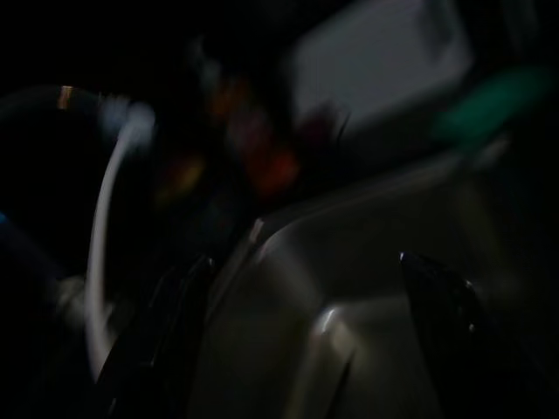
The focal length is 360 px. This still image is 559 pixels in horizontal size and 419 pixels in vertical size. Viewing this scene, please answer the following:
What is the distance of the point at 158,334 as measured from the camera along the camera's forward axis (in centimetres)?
7.0

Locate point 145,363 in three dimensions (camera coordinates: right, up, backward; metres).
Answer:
(-0.025, -0.029, -0.066)

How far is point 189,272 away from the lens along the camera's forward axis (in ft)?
0.31

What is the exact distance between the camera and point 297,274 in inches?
19.91

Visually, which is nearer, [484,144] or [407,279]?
[407,279]

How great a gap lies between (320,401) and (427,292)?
436mm

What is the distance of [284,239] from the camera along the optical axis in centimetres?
47.4

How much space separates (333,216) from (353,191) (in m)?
0.04

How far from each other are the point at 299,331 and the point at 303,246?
125 millimetres

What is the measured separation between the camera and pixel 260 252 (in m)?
0.48

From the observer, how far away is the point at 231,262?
18.81 inches

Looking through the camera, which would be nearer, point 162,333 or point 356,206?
point 162,333

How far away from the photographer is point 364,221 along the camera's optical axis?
42.1 cm

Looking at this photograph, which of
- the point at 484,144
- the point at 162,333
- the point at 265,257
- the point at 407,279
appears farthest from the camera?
the point at 265,257

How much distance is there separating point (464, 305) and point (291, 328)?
1.457 feet

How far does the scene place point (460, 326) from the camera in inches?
2.98

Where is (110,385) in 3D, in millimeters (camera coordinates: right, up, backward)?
(-31, -32, -64)

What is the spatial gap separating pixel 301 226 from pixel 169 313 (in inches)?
14.94

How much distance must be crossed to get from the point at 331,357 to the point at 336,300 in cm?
7.8

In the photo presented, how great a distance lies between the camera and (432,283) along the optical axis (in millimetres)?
88

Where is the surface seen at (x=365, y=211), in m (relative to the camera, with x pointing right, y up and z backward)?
(0.094, -0.003, -0.412)

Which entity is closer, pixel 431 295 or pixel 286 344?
pixel 431 295

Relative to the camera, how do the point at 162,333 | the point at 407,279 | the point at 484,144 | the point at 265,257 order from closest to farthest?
the point at 162,333, the point at 407,279, the point at 484,144, the point at 265,257
